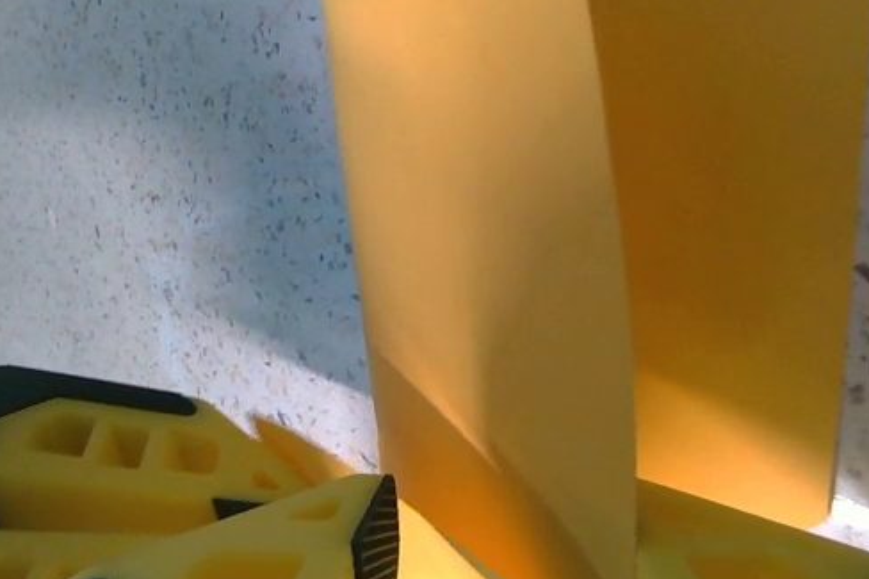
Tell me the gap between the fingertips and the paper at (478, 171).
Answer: I'd put it at 1.8 inches.
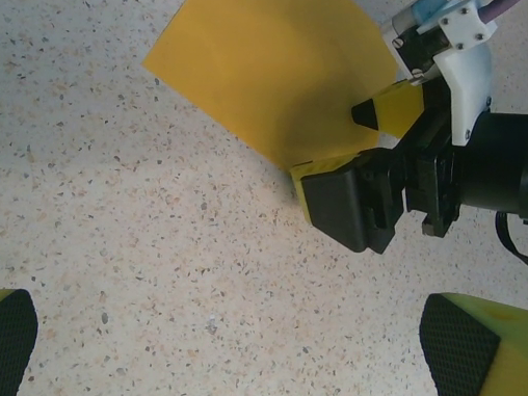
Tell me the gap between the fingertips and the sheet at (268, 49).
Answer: I'd put it at 9.9 inches.
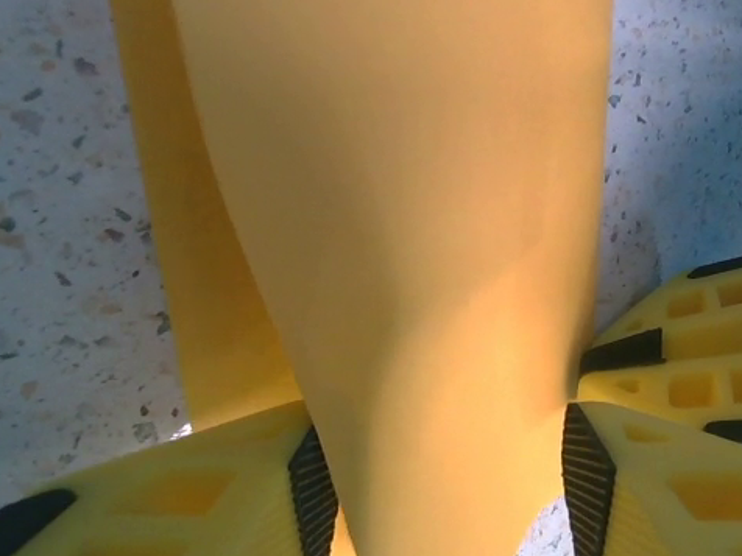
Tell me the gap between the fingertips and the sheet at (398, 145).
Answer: I'd put it at 1.9 inches.
